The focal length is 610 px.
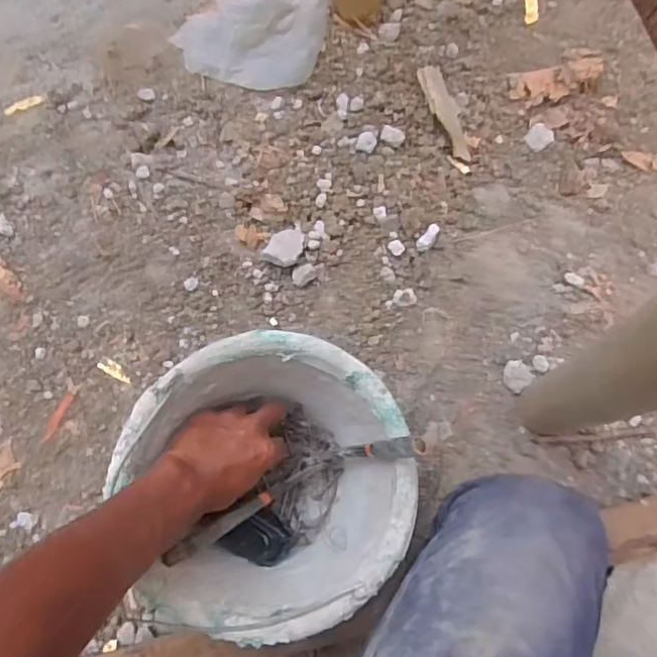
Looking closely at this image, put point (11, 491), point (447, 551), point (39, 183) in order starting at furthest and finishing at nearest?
point (39, 183) > point (11, 491) > point (447, 551)

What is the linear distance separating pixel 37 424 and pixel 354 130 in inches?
20.00

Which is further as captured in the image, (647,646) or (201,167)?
(201,167)

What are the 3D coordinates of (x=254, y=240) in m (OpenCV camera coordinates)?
(-0.087, -0.101, 0.718)

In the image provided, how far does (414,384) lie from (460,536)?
0.230 metres

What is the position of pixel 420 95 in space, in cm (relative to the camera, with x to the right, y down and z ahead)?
(11.0, -27.8, 75.5)

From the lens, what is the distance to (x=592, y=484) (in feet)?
2.159

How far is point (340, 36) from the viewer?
2.562 feet

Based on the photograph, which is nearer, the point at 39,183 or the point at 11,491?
the point at 11,491

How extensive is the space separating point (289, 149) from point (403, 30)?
7.99 inches

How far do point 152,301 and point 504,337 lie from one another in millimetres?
406

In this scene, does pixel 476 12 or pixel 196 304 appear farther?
pixel 476 12

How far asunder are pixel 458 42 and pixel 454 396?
43.0 centimetres

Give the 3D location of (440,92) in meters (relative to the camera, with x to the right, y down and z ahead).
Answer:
(0.132, -0.278, 0.748)

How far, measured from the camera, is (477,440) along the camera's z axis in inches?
26.51

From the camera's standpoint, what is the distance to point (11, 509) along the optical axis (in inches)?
25.98

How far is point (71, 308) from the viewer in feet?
2.352

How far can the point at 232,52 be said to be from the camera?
2.529 ft

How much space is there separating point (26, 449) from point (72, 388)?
0.087 metres

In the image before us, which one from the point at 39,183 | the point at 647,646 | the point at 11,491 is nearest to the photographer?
the point at 647,646

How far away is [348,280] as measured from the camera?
27.85 inches

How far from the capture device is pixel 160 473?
0.451 m

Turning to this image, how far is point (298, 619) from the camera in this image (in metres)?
0.478
